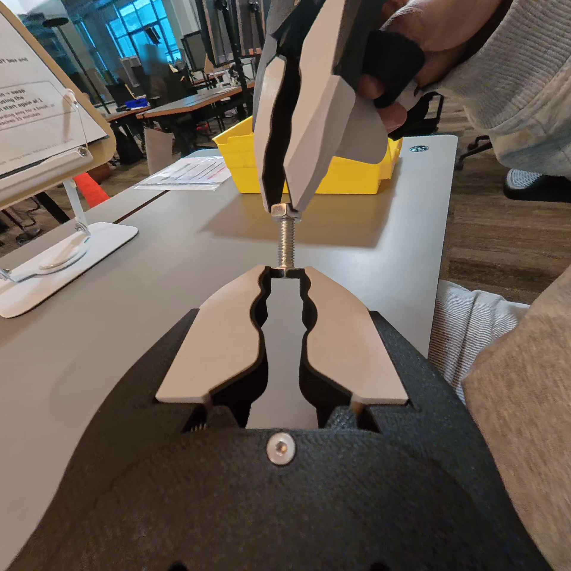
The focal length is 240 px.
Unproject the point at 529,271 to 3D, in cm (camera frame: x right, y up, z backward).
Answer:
(110.7, 6.4, -108.8)

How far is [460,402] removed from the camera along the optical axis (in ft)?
0.20

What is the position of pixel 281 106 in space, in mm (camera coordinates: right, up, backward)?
(-2, 103, -138)

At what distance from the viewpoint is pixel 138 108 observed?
3464 mm

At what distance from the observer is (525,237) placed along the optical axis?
4.085ft

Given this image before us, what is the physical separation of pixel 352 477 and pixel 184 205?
54.9 cm

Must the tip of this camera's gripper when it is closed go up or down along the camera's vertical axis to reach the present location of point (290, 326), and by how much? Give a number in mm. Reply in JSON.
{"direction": "down", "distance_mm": 50}

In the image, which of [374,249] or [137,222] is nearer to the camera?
[374,249]

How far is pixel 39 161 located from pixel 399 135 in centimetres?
43.2

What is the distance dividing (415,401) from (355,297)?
0.149 ft

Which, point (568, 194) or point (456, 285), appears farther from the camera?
point (456, 285)

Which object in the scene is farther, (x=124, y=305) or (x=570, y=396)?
(x=124, y=305)

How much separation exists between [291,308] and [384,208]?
0.722ft

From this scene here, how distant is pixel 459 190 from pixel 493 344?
1929 mm

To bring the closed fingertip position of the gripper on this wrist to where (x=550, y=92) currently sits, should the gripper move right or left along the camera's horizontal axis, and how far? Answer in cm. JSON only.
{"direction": "right", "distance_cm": 17.2}

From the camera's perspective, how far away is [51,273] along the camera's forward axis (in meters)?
0.39

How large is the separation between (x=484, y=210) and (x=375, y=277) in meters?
1.70

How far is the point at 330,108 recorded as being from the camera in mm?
103

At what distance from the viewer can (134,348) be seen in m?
0.25

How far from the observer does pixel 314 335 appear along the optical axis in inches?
3.23

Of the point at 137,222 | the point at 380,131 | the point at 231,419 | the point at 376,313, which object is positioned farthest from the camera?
the point at 137,222

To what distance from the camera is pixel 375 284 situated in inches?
9.94

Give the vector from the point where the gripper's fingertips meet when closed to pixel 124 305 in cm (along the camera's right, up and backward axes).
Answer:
(-20.4, -3.5, -16.1)

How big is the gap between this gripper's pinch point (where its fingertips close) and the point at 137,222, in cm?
46.8

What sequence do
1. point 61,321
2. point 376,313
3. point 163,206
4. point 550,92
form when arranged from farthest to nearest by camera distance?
point 163,206 > point 61,321 > point 550,92 > point 376,313

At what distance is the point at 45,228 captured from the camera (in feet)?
8.63

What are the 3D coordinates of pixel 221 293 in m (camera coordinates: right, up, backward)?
(-0.028, -0.004, -0.103)
